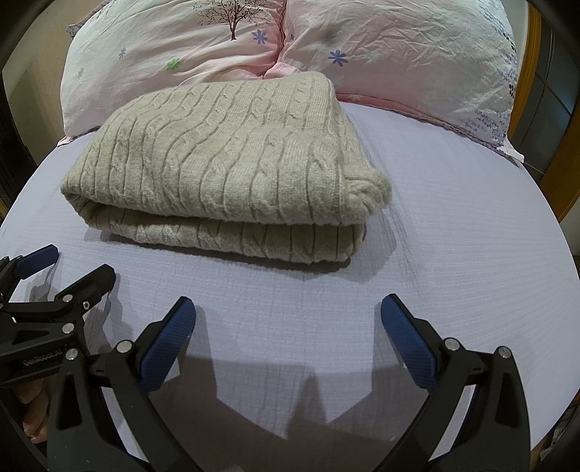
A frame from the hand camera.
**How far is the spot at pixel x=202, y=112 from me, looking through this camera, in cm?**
Around 13.6 cm.

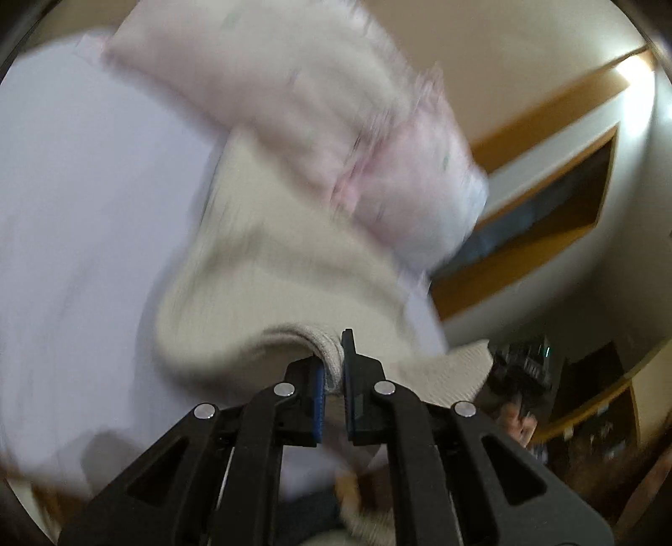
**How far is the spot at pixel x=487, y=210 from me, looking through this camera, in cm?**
Around 91.5 cm.

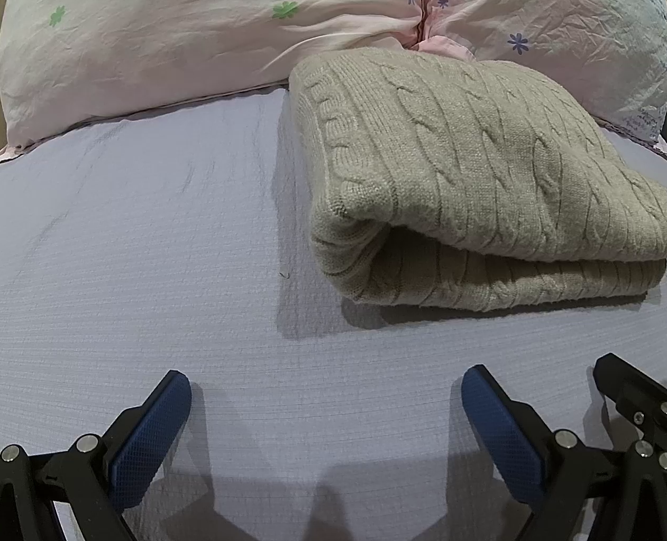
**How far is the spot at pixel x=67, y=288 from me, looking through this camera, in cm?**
Around 13.8 cm.

